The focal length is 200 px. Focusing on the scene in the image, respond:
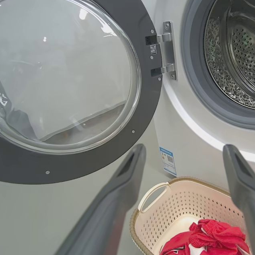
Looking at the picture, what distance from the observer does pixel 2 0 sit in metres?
0.30

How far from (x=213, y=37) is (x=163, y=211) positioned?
550mm

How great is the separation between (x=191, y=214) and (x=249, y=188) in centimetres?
52.8

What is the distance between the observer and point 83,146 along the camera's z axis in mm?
353

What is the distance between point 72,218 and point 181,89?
1.696 feet

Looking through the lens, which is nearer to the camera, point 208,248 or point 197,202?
point 208,248

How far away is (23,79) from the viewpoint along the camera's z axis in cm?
33.7

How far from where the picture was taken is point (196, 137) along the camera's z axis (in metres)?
0.49

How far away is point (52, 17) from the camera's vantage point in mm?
320

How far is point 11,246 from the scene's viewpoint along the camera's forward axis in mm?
630

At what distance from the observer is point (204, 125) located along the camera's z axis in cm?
47.2

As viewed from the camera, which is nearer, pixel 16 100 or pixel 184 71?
pixel 16 100

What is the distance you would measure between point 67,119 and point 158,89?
216 mm

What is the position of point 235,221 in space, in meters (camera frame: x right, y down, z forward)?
(0.252, 0.225, 0.419)

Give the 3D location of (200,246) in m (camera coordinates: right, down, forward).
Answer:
(0.140, 0.235, 0.359)

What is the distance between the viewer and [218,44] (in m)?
0.63

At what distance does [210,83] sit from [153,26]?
18.8 centimetres

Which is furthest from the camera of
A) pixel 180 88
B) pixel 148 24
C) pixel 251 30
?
pixel 251 30

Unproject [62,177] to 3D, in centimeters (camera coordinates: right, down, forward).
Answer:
(-12.8, 10.1, 43.6)

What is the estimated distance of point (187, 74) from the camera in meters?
0.45

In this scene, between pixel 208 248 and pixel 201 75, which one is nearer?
pixel 208 248

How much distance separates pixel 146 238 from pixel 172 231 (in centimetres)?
9.2

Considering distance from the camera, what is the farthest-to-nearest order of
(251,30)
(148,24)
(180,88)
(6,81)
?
(251,30) → (180,88) → (148,24) → (6,81)
